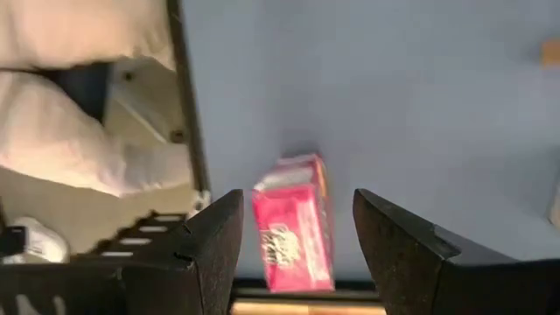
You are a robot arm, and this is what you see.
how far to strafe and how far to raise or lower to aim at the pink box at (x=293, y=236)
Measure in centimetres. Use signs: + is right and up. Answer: -0.1, -5.2
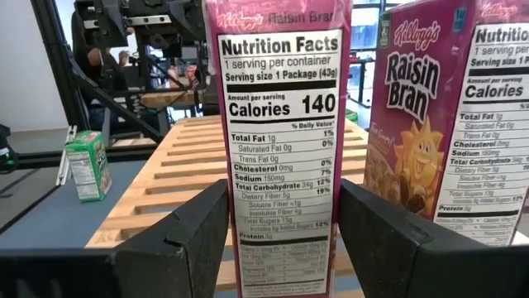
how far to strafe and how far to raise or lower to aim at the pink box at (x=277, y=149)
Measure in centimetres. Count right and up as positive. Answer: -0.6, 2.4
